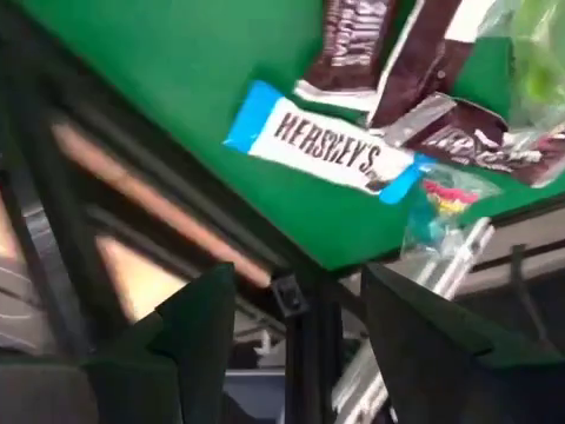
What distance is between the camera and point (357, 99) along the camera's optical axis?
0.533ft

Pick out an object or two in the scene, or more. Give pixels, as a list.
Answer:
- clear greenish sweet (537, 59)

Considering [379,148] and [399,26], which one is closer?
[399,26]

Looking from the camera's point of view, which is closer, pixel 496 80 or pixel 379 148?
pixel 496 80

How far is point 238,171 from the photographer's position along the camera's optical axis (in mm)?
219

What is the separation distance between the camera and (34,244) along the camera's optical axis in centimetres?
12.5

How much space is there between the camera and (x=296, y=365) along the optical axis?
238mm

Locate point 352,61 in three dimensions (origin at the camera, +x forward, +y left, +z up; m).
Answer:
(0.151, -0.027, 0.059)

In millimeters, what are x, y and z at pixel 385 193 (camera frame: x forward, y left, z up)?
(215, -57, 10)

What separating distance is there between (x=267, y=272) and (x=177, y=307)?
18.6 centimetres

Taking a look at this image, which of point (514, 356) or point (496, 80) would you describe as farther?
point (496, 80)

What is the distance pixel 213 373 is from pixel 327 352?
172mm

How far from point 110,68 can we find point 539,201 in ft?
0.80

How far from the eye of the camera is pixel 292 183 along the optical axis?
223 millimetres

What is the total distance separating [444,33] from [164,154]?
139mm

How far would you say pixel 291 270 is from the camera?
268 mm

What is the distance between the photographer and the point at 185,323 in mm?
68

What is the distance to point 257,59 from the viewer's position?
0.536ft
